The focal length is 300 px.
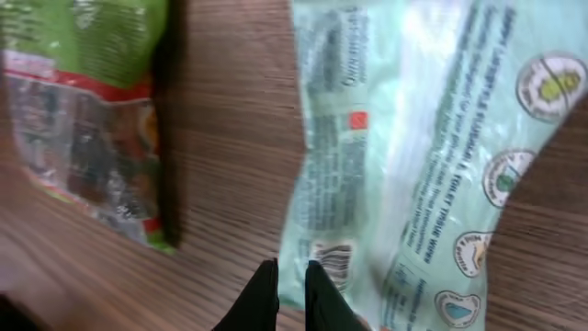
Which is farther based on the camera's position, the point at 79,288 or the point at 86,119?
the point at 79,288

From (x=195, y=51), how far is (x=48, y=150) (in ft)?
0.39

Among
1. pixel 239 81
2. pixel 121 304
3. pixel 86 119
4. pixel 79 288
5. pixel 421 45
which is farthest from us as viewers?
pixel 79 288

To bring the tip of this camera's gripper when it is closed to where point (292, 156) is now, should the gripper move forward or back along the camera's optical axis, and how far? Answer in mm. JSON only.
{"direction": "forward", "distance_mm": 35}

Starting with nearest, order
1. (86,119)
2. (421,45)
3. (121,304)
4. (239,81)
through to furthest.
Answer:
(421,45) → (239,81) → (86,119) → (121,304)

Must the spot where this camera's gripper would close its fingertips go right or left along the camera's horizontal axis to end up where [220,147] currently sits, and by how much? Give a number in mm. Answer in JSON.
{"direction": "left", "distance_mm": 35}

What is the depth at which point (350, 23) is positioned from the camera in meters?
0.10

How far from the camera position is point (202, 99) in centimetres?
14.8

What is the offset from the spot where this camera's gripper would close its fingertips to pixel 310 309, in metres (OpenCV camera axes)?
(0.005, 0.001, -0.022)

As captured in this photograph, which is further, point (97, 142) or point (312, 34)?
point (97, 142)

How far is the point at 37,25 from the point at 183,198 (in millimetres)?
126

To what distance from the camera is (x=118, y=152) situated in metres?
0.15

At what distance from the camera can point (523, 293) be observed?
9.8 cm

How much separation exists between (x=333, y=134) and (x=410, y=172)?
3.1 cm

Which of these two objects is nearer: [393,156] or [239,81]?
[393,156]

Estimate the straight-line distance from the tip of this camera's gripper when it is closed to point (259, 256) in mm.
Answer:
60

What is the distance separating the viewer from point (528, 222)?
0.305ft

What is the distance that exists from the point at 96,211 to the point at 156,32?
0.355 feet

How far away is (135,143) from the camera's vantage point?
157 millimetres

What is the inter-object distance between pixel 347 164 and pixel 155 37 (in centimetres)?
10.8

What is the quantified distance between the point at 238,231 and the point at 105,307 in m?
0.18

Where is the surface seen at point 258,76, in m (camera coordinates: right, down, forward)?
(-0.014, -0.038, 0.129)

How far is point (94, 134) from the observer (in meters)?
0.15

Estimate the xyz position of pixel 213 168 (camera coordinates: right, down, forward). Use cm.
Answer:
(-4.0, 0.2, 15.4)

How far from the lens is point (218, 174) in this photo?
0.15 m

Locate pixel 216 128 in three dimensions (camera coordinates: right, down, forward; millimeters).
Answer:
(-37, -18, 148)

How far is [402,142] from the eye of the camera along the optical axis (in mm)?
103
